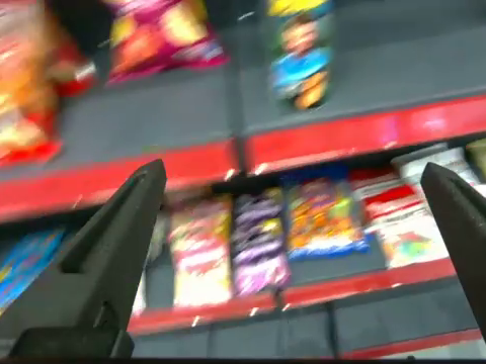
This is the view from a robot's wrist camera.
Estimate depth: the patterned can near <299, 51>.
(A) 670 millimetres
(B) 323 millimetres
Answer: B
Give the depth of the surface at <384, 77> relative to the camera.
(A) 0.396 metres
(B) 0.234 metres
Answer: A
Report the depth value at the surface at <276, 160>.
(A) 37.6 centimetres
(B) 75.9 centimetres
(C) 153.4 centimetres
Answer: A
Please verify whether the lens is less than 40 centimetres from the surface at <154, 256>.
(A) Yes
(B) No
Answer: B
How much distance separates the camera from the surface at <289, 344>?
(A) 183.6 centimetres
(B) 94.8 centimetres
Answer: B
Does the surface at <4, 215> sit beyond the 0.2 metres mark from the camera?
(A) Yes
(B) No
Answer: A
